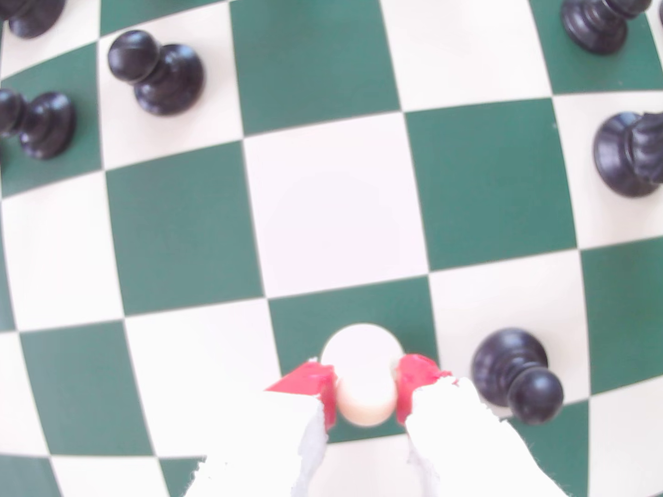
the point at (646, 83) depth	0.12 m.
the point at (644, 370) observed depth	0.12 m.
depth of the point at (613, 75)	0.12 m.
